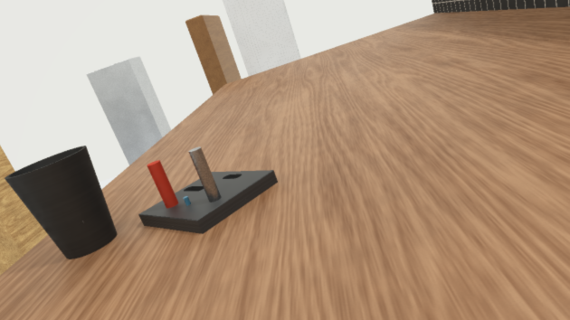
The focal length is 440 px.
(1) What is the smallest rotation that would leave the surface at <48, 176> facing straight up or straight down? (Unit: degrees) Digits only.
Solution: 83
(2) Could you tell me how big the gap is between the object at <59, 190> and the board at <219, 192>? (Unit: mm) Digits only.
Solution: 24
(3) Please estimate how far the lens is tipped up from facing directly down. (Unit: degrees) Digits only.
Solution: 74
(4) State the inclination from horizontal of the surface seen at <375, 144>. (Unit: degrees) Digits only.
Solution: 0
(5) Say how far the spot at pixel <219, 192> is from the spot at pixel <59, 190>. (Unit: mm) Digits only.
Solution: 126
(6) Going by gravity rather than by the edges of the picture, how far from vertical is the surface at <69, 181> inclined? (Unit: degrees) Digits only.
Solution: 7
